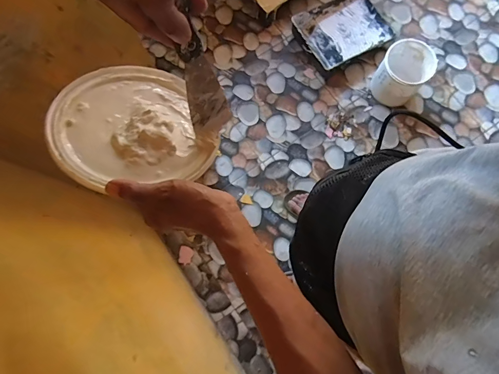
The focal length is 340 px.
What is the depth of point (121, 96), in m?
0.373
